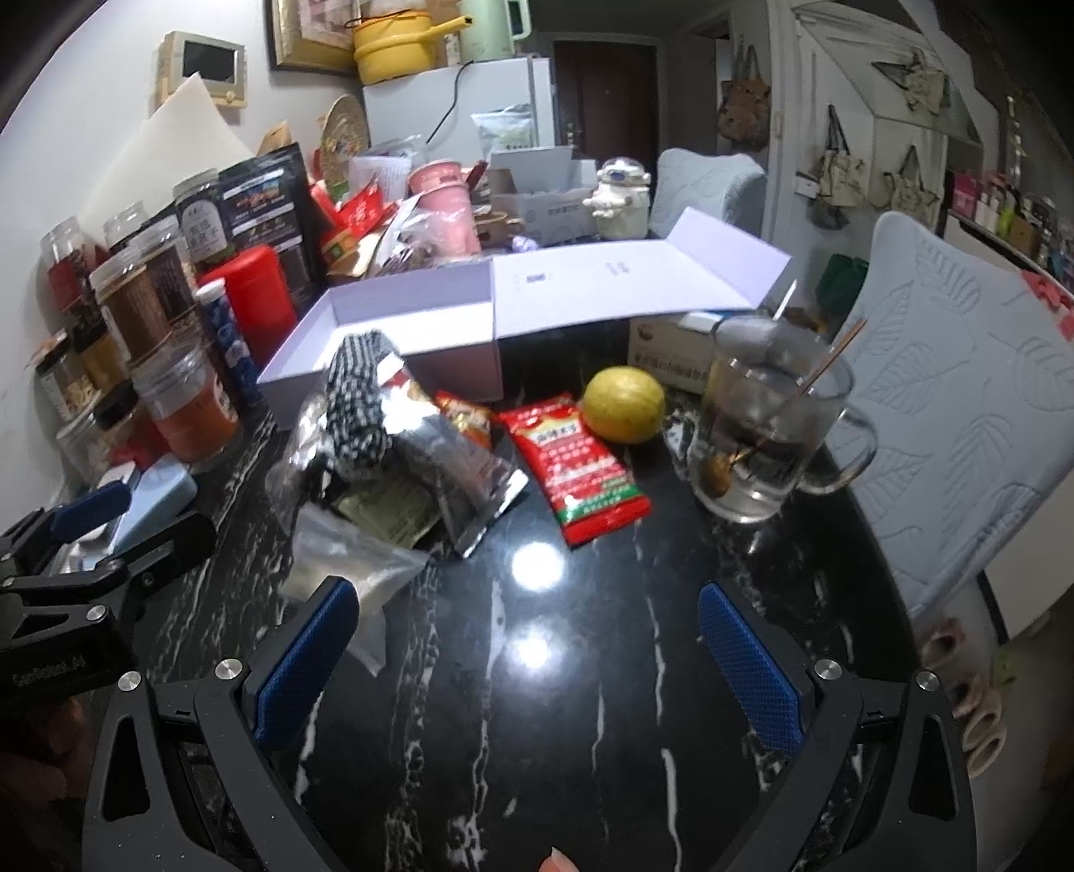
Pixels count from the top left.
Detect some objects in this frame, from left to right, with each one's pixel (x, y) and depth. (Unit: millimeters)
spice jar: [186, 400]; 271 mm
clear plastic bag: [325, 544]; 212 mm
black white checkered cloth: [357, 434]; 198 mm
white open cardboard box: [447, 322]; 465 mm
red snack packet: [474, 420]; 284 mm
clear plastic bag: [513, 127]; 623 mm
red snack packet: [590, 494]; 259 mm
yellow lemon: [621, 404]; 267 mm
metal spoon: [717, 471]; 228 mm
glass mug: [748, 400]; 183 mm

